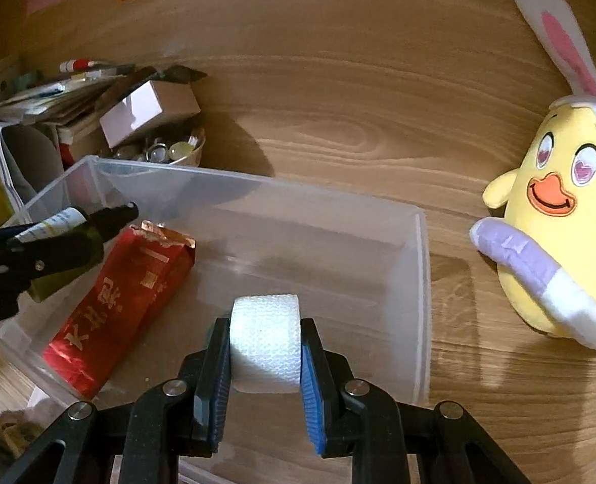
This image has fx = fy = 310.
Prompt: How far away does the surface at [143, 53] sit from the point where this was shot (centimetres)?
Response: In this image, the depth of the surface at [143, 53] is roughly 25.8cm.

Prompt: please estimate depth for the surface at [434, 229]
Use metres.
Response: From the lens, the surface at [434, 229] is about 0.279m away.

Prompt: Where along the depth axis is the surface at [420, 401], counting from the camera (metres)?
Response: The surface at [420, 401] sits 0.090m from the camera.

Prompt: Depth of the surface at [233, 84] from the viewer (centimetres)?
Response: The surface at [233, 84] appears at a camera distance of 27.0cm.

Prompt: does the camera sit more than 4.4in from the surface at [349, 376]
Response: no

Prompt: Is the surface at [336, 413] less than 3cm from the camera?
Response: no

